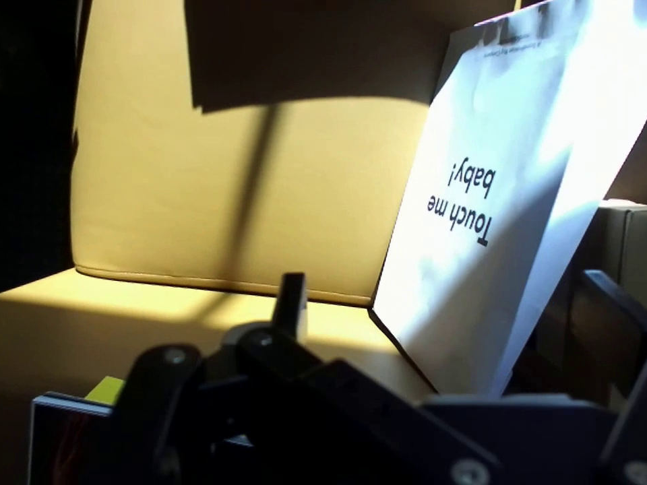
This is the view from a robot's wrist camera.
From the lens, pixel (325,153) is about 50.7 cm away.
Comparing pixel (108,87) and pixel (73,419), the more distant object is pixel (108,87).
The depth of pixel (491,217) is 36.0 cm.
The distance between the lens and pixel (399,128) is 50.2 cm.
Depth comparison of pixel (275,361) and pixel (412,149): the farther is pixel (412,149).
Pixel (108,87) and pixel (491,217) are 41.0 cm apart.
